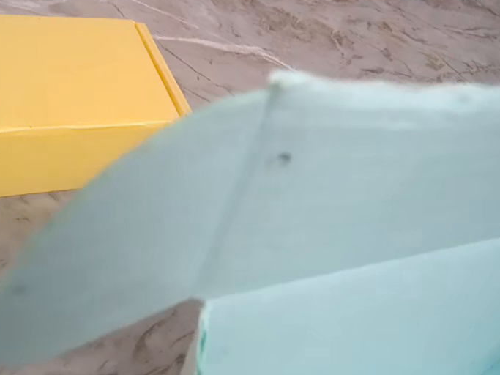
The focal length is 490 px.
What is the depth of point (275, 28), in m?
0.463
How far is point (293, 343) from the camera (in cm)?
10.8
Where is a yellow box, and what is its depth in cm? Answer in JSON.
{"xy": [15, 100], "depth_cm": 25.2}
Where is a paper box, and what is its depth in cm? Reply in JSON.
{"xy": [331, 217], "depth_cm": 7.0}
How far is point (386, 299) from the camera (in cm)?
10.9
